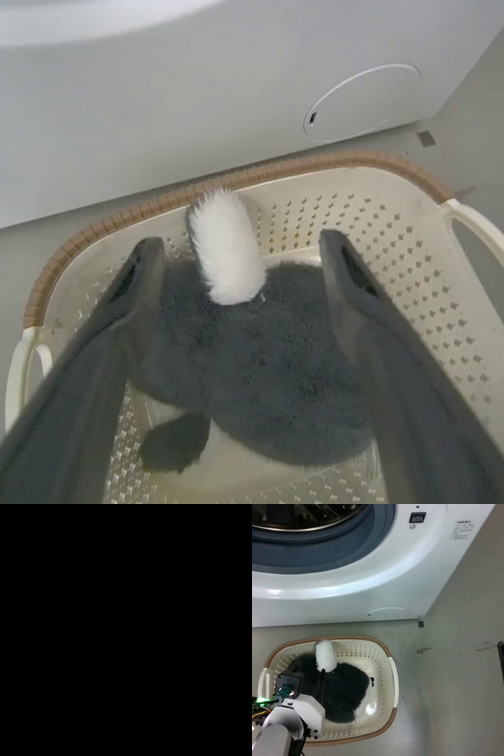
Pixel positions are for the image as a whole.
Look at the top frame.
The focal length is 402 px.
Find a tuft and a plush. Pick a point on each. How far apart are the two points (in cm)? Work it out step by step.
Tuft: at (227, 246), depth ~ 27.7 cm
Plush: at (259, 373), depth ~ 27.2 cm
Difference across the image ~ 8.9 cm
Depth difference = 27.7 - 27.2 = 0.5 cm
Straight-line distance = sqrt(difference across the image**2 + depth difference**2) = sqrt(8.9**2 + 0.5**2) = 8.9 cm
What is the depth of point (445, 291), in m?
0.299
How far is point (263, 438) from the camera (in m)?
0.274
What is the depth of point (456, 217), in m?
0.270
